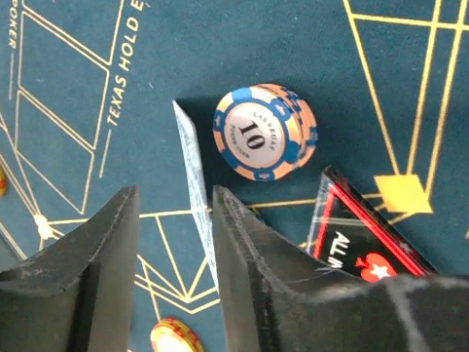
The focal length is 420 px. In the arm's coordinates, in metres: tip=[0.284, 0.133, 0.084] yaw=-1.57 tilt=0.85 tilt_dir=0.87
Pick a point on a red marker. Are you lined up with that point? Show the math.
Red marker: pixel (360, 241)
Where the gripper would land if lowered vertically: (246, 179)
Gap right in the picture: about 0.046 m
Gap up in the picture: about -0.020 m
Picture right, in the arm's axes = (cos(yaw), sin(yaw)) = (cos(-1.57), sin(-1.57)) = (0.001, -1.000)
Picture up, in the arm's axes = (-sin(yaw), cos(yaw)) = (1.000, 0.001)
Move = gap right * picture right + gap up * picture up = 0.046 * (0.001, -1.000) + (-0.020) * (1.000, 0.001) = (-0.020, -0.046) m
Goal = tip + move = (0.284, 0.133) + (-0.020, -0.046) = (0.264, 0.087) m
Distance to move = sqrt((-0.020)^2 + (-0.046)^2) = 0.050 m
Lined up (within 0.02 m)? 0.050 >= 0.02, so no
